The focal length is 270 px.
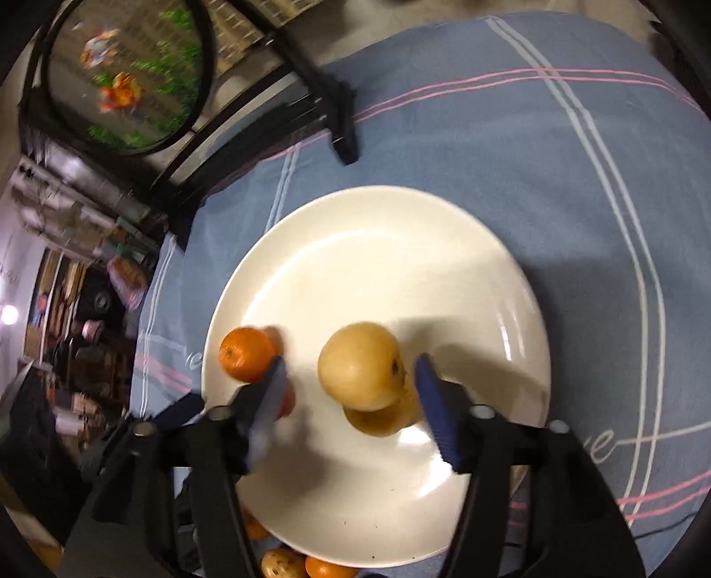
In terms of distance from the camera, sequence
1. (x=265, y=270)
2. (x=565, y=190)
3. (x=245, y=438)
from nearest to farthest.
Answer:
(x=245, y=438) < (x=565, y=190) < (x=265, y=270)

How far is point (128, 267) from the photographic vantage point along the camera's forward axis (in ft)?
4.657

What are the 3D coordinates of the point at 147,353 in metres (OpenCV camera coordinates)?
(-0.354, 0.109, 0.367)

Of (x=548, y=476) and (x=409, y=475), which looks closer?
(x=548, y=476)

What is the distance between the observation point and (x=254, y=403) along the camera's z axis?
84mm

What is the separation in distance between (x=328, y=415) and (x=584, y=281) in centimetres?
18.1

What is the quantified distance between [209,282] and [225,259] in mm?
38

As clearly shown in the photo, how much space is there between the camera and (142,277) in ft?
4.990

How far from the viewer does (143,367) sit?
1.200 feet

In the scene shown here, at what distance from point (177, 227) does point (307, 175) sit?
11.18 inches

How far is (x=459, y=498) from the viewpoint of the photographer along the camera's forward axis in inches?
4.08

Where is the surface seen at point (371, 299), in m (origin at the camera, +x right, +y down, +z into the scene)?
(0.013, 0.006, 0.180)

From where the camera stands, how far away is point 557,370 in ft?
0.358

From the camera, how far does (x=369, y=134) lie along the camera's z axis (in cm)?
24.5

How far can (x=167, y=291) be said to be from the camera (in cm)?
39.0

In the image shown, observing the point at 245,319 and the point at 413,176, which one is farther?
the point at 245,319

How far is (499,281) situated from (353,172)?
0.589 ft

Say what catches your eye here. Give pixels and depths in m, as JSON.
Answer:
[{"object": "white plate", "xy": [378, 249], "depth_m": 0.182}, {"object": "bigger yellow fruit", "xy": [360, 365], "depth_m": 0.105}, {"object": "mandarin", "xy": [245, 360], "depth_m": 0.181}]
